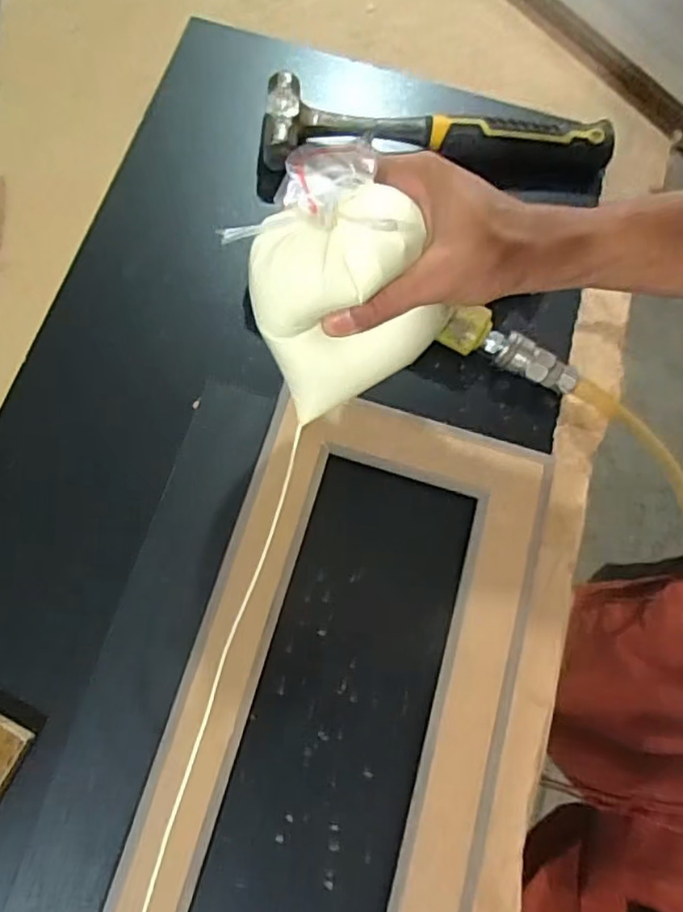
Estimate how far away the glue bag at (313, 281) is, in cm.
32.0
